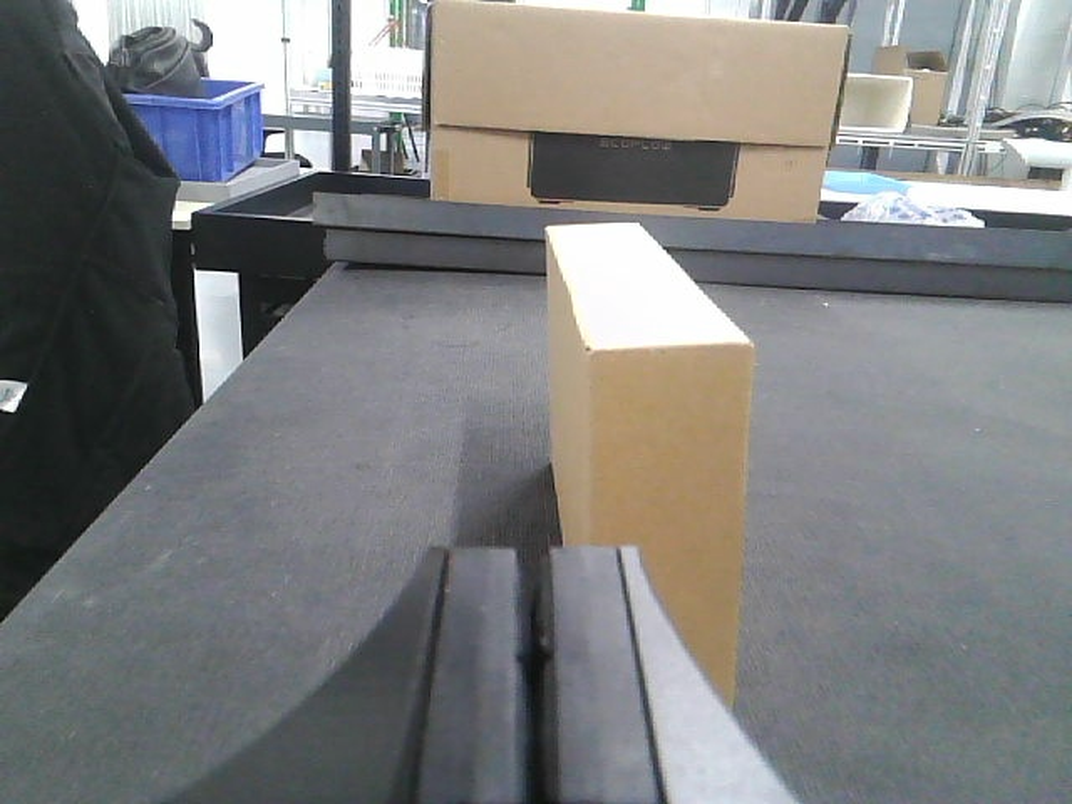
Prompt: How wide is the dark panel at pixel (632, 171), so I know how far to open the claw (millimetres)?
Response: 69 mm.

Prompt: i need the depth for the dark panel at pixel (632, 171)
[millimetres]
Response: 933 mm.

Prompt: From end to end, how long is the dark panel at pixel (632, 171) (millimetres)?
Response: 232 mm.

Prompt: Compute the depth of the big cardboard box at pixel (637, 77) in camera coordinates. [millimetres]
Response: 892 mm.

